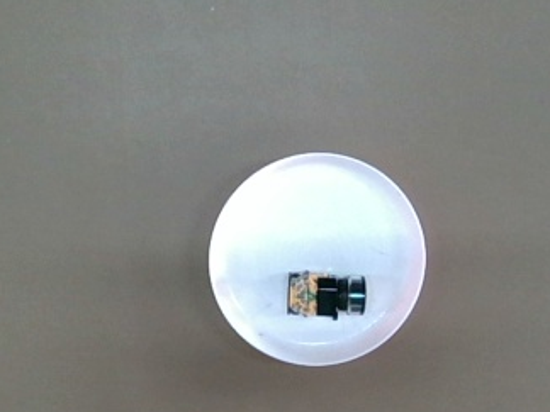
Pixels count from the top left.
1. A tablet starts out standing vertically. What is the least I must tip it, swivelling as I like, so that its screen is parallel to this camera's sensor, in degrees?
85°
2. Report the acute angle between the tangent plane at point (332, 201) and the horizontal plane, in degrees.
5°
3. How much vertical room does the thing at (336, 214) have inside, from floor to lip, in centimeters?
1.5 centimetres
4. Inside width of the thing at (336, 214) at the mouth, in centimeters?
17.4 centimetres
